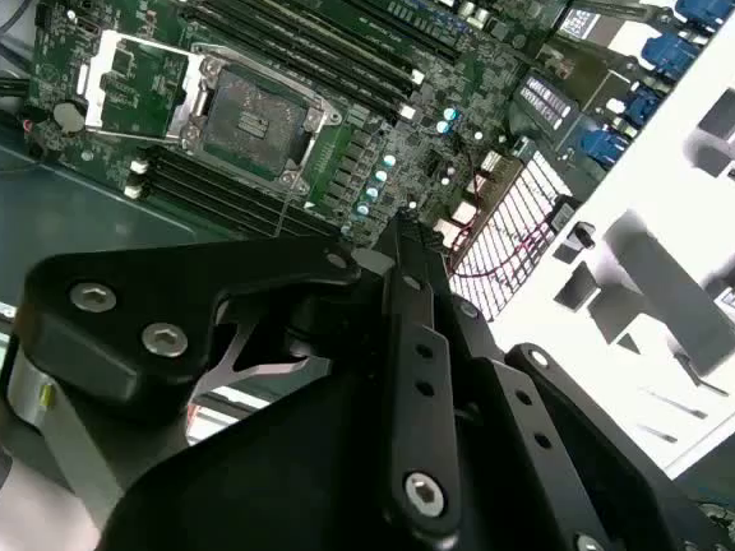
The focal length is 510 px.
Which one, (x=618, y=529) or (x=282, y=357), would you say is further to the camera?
(x=282, y=357)

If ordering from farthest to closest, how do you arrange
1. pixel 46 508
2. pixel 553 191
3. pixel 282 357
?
pixel 46 508
pixel 553 191
pixel 282 357

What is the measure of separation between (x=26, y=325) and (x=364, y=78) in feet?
0.94

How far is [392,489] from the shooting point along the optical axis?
0.06 m

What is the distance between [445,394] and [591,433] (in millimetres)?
36

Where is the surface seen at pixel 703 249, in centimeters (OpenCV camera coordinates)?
(26.2, -2.0, 39.0)

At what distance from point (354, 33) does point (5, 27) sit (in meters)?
0.23

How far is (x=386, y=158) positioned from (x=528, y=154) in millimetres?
92

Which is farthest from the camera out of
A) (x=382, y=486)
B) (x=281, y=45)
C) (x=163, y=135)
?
(x=163, y=135)

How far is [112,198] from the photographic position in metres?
0.36

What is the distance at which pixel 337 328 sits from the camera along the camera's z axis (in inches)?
4.29

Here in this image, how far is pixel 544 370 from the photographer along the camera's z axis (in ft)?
0.37

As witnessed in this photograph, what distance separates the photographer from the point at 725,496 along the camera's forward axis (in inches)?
71.80

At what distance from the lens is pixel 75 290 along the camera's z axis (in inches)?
2.89

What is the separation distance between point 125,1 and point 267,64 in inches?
3.58

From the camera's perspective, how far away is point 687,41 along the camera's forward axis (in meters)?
0.20

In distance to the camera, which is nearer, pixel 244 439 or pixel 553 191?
pixel 244 439

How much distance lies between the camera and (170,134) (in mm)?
335

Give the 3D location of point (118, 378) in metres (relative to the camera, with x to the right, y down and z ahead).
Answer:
(-0.033, 0.014, 0.067)

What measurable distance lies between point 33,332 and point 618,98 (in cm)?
23.1

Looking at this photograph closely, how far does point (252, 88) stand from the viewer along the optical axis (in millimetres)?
326

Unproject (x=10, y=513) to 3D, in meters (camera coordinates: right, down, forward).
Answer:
(-0.274, 0.183, 0.384)

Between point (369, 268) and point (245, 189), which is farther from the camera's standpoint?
point (245, 189)
